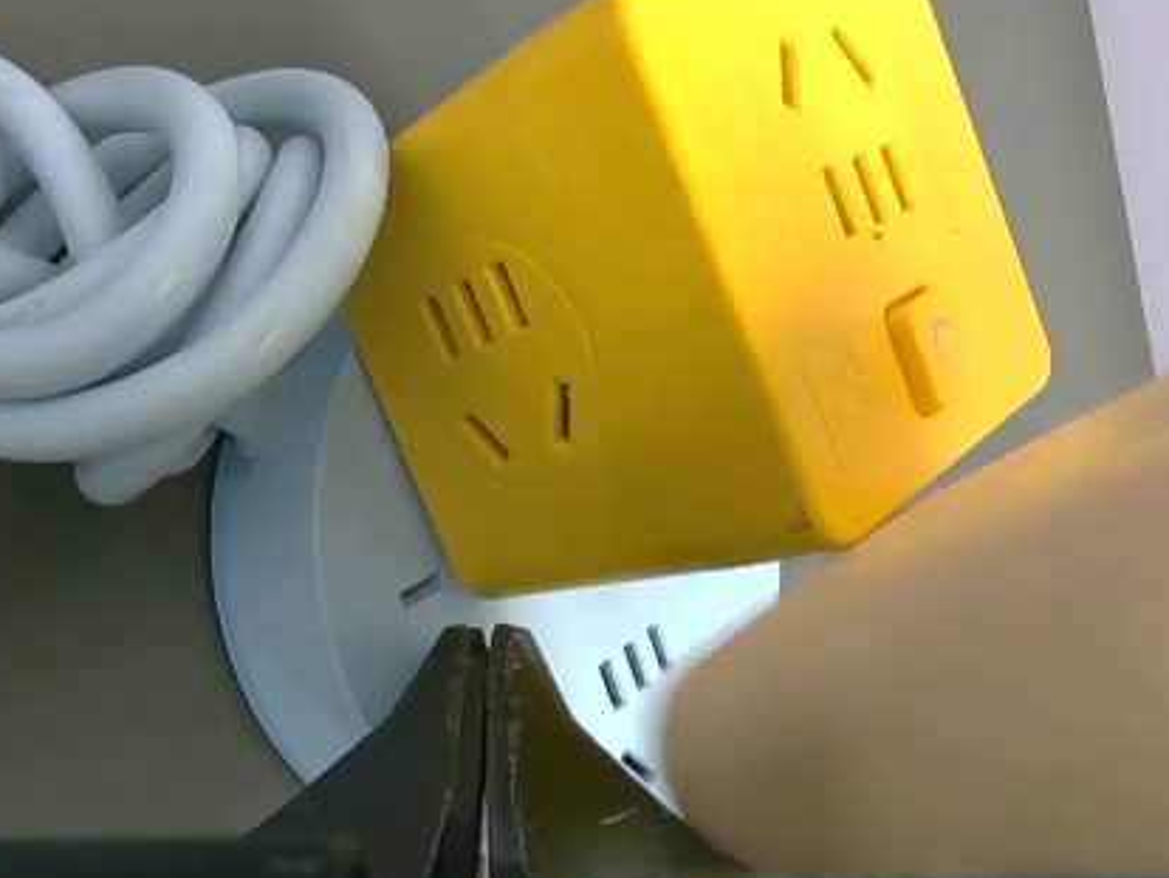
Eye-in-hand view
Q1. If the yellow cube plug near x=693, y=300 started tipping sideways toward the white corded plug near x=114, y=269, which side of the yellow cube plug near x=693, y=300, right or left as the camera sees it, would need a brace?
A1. Left.

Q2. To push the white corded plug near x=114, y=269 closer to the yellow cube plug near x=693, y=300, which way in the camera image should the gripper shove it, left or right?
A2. Right.

